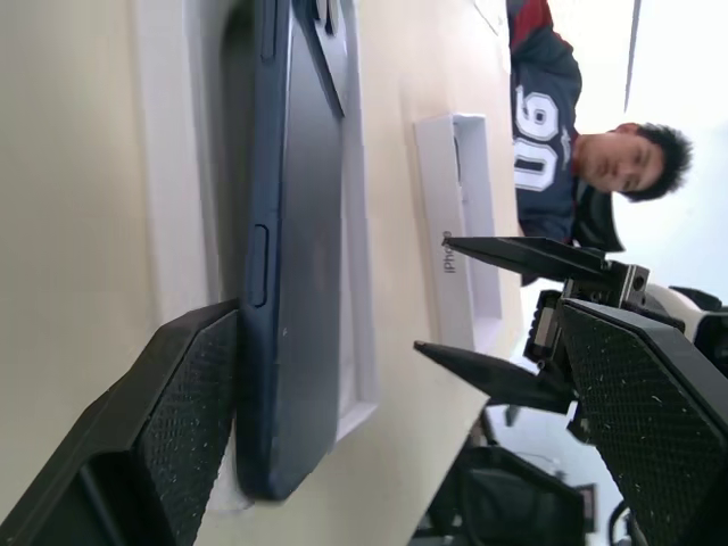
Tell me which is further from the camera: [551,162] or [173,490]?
[551,162]

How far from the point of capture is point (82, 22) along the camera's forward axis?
11.5 centimetres

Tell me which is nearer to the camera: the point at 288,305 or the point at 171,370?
the point at 171,370

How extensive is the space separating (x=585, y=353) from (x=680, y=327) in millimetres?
115

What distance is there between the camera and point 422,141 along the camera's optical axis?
313 millimetres

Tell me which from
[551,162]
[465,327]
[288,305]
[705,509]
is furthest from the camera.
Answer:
[551,162]

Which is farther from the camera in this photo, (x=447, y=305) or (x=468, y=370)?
(x=447, y=305)

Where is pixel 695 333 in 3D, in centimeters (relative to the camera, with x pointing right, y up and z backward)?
(12.8, -2.2, -17.1)

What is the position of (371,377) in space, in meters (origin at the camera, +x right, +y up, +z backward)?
(0.004, -0.048, -0.214)

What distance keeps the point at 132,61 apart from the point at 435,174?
0.222 m

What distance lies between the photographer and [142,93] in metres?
0.127

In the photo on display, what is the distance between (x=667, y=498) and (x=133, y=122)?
14.6 centimetres

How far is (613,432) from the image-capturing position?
7.9cm

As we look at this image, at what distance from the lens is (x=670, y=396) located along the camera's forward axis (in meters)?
0.064

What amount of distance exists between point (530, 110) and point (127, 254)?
110.1 centimetres

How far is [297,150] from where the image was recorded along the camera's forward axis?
105 millimetres

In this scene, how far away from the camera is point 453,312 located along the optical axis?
335mm

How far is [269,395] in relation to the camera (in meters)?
0.089

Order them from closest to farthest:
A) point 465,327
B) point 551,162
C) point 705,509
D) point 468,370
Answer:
point 705,509, point 468,370, point 465,327, point 551,162

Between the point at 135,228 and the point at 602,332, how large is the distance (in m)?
0.119

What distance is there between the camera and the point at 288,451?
3.80 inches

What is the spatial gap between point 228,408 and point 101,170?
77 millimetres

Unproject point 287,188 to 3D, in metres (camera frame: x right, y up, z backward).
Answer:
(-0.017, 0.019, -0.097)
